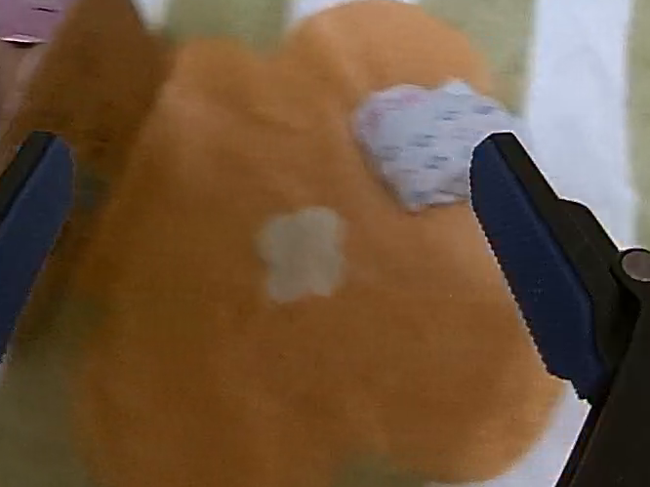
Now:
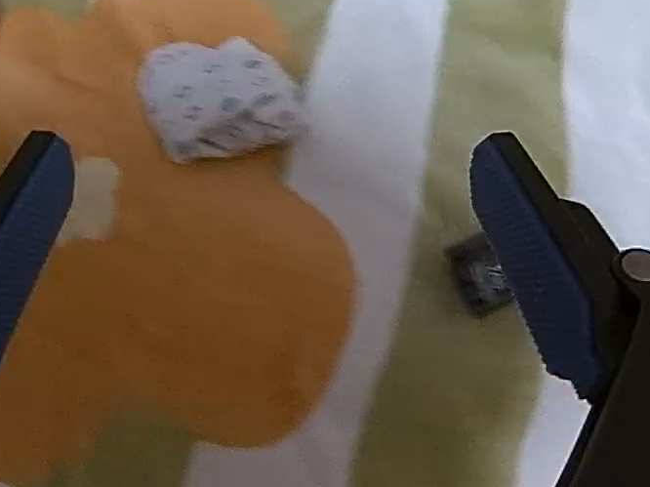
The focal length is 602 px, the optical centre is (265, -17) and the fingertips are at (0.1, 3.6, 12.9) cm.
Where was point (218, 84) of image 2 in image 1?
[457, 132]
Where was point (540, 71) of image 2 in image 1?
out of view
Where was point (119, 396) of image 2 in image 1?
[353, 452]
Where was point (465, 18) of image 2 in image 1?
[645, 56]
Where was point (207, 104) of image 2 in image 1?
[451, 154]
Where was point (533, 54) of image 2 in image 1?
out of view
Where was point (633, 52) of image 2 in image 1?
out of view
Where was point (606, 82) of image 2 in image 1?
out of view
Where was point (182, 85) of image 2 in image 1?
[422, 133]
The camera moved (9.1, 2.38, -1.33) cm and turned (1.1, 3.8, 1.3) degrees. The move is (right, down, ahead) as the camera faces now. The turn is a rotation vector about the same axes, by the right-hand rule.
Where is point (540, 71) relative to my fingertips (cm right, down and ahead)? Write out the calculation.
Same point in image 1: out of view, so can't triangulate
Depth by eye ≈ 29.5 cm
Right of the camera ≈ 14.6 cm
Down from the camera ≈ 4.7 cm
Offset = (right, down, depth) - fingertips = (14.6, 4.7, 29.5) - (0.1, 3.6, 12.9) = (14.5, 1.1, 16.6) cm
Would closing now pinch that exact spot? no
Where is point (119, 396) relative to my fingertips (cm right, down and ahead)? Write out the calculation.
Same point in image 1: (353, 452)
Lens distortion: too large to triangulate
Depth by eye ≈ 20.7 cm
Right of the camera ≈ -6.2 cm
Down from the camera ≈ 17.6 cm
Offset = (right, down, depth) - fingertips = (-6.2, 17.6, 20.7) - (0.1, 3.6, 12.9) = (-6.3, 14.0, 7.8) cm
Would closing now pinch that exact spot? no
